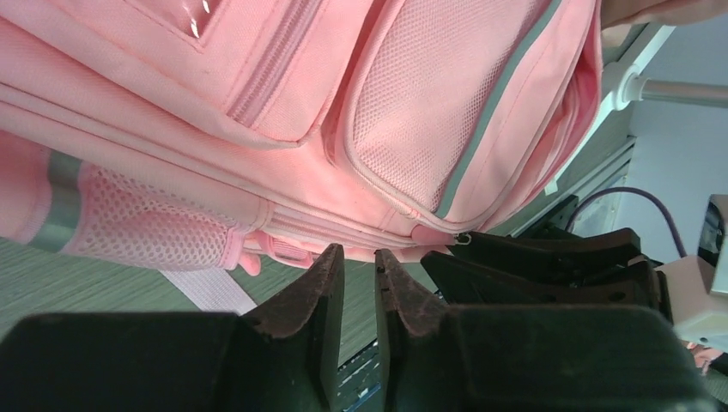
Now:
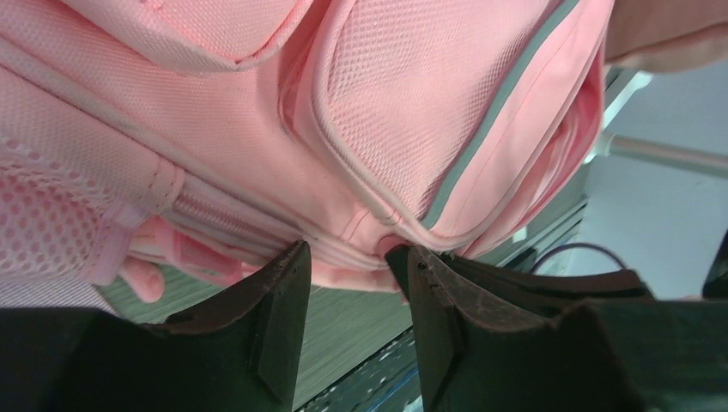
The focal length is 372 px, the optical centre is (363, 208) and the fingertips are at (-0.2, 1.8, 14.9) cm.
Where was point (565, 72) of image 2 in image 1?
[551, 73]
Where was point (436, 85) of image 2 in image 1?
[433, 114]
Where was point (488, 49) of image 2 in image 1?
[471, 78]
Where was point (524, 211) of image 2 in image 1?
[532, 187]
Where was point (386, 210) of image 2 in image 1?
[406, 209]
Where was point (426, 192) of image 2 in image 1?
[436, 192]
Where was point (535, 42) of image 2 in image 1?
[513, 61]
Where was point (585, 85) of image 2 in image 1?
[581, 69]
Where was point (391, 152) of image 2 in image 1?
[403, 169]
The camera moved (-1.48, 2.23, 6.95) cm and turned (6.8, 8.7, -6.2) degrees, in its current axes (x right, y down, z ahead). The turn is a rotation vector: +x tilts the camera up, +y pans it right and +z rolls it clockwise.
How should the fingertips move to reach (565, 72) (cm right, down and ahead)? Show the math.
Match in image 1: (551, 73)
Lens distortion: small
With the camera's turn undone = (551, 73) rotated by (-6.8, -8.7, 6.2) degrees = (490, 144)
Shift in x = 490 - 565 = -75 px
Pixels from centre = 490 - 363 = 127 px
Depth = (focal length * move right - pixels from centre * move ahead) / shift = (372 * (-1.48) - 127 * 6.95) / (-75) = (-550.56 - 882.65) / (-75) = -1433.21 / (-75) = 19.1 cm
Right of the camera: about 10.5 cm
Down from the camera: about -7.1 cm
From the fingertips = (right, down, depth) - fingertips = (10.5, -7.1, 19.1) - (-0.2, 1.8, 14.9) = (10.7, -8.9, 4.2) cm
Is that point where the fingertips would close? no
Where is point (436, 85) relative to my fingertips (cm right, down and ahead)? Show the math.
Match in image 1: (433, 114)
Lens distortion: small
With the camera's turn undone = (433, 114) rotated by (-6.8, -8.7, 6.2) degrees = (382, 166)
Shift in y = 166 - 85 = 81 px
Pixels from centre = 166 - 208 = -42 px
Depth = (focal length * move down - pixels from centre * move ahead) / shift = (372 * 2.23 - (-42) * 6.95) / 81 = (829.56 - (-291.9)) / 81 = 1121.46 / 81 = 13.8 cm
Right of the camera = (x - centre x) * depth / focal length = (436 - 363) * 13.8 / 372 = 2.7 cm
Down from the camera = (y - centre y) * depth / focal length = (85 - 208) * 13.8 / 372 = -4.6 cm
From the fingertips = (right, down, depth) - fingertips = (2.7, -4.6, 13.8) - (-0.2, 1.8, 14.9) = (2.9, -6.4, -1.1) cm
Is that point where the fingertips would close? no
